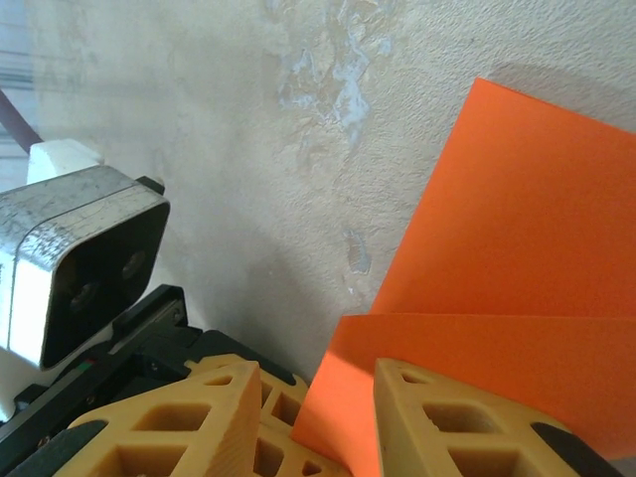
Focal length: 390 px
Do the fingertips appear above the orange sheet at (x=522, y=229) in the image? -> no
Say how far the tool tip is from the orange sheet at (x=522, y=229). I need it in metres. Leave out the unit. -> 0.056
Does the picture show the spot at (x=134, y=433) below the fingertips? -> yes
